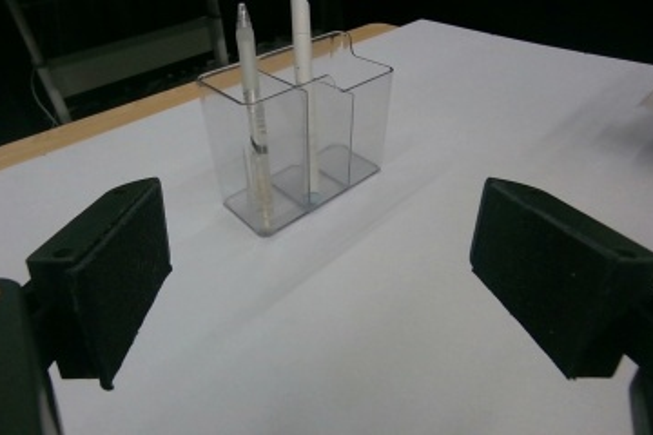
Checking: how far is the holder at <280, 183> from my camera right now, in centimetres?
26.2 centimetres.
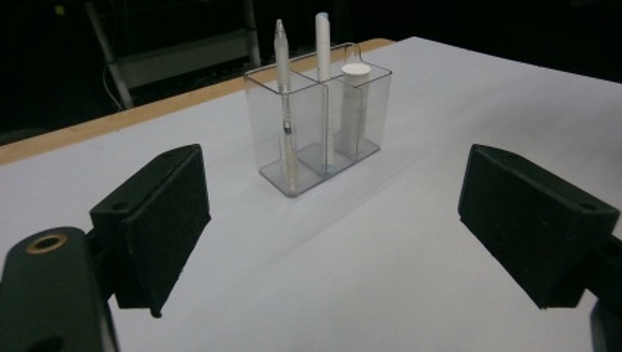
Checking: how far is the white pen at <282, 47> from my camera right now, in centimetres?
26.8 centimetres.
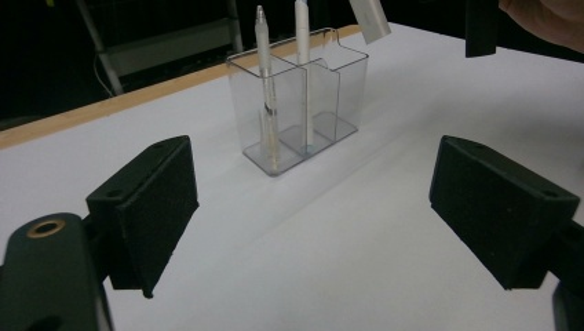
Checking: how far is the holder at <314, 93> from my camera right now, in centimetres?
26.6 centimetres.
